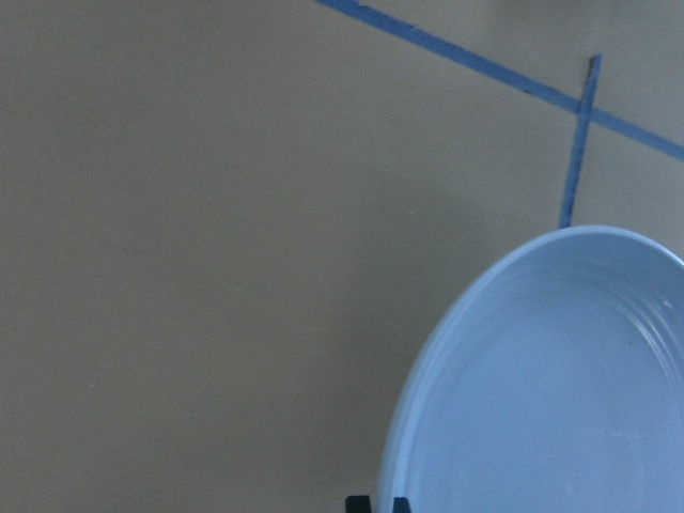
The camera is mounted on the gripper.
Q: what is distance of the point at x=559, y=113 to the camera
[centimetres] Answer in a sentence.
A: The estimated depth of the point at x=559, y=113 from the camera is 32.2 centimetres.
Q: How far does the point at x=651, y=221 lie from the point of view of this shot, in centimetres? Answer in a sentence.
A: The distance between the lens and the point at x=651, y=221 is 35.1 centimetres.
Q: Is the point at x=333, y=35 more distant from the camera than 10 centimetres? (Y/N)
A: Y
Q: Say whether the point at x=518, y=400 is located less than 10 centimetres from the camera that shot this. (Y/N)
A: N
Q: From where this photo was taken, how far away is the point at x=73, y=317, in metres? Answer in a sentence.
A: In this image, the depth of the point at x=73, y=317 is roughly 0.227 metres.
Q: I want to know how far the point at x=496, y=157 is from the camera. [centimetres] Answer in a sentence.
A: In this image, the depth of the point at x=496, y=157 is roughly 30.5 centimetres.
